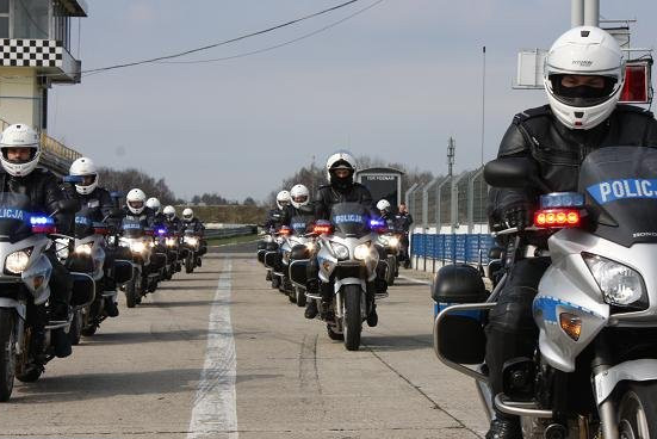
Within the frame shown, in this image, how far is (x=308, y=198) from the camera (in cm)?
2178

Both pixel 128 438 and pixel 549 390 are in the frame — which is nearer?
pixel 549 390

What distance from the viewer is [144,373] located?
9976 mm

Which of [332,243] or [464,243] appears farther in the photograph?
[464,243]

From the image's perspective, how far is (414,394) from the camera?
871 centimetres

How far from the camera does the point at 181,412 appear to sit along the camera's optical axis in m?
7.83

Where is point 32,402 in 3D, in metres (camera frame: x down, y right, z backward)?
(1.24, -2.01, -8.37)

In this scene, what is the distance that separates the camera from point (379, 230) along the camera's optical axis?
12860 millimetres

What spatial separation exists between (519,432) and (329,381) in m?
4.73

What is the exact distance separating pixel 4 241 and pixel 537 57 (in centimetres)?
1041

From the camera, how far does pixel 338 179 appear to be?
13510 mm

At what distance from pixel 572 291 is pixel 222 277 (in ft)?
90.8

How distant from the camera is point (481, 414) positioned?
773 cm

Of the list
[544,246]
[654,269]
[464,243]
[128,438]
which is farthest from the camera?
[464,243]

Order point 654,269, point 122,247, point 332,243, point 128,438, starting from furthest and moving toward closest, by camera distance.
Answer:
point 122,247
point 332,243
point 128,438
point 654,269

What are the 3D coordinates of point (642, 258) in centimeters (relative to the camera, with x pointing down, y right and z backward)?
(13, 103, -404)

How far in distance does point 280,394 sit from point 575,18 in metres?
9.51

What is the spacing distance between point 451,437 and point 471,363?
179 cm

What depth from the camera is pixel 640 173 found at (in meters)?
4.28

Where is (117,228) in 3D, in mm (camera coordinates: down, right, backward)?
(105, -2467, -14409)

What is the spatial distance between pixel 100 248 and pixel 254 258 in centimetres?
3976

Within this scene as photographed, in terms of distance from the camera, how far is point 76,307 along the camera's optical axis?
9.85 m

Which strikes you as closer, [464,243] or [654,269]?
[654,269]
